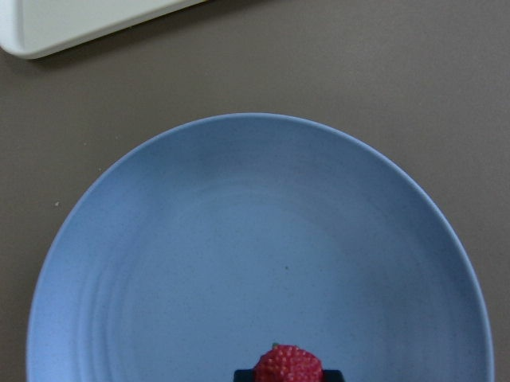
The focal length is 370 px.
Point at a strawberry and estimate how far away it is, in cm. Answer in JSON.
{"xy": [288, 365], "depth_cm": 11.5}
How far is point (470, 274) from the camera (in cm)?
17.0
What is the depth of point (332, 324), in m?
0.190
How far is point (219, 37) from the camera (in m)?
0.253
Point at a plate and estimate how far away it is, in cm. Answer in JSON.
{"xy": [240, 231], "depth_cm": 21.1}
